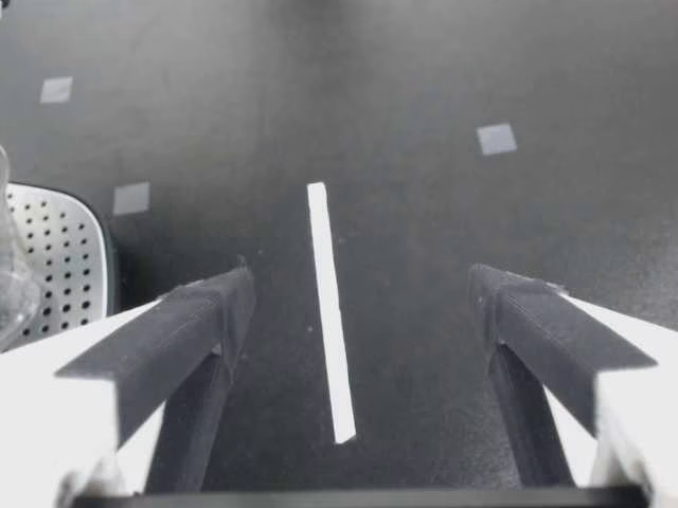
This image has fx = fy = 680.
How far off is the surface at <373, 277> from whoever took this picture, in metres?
0.343 metres

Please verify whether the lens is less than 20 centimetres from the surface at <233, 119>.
No

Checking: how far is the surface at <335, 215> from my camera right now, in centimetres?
36.1 centimetres

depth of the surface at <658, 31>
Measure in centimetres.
39.7 centimetres

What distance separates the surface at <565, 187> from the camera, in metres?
0.356 metres

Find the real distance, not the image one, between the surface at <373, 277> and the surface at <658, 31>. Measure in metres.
0.228 metres

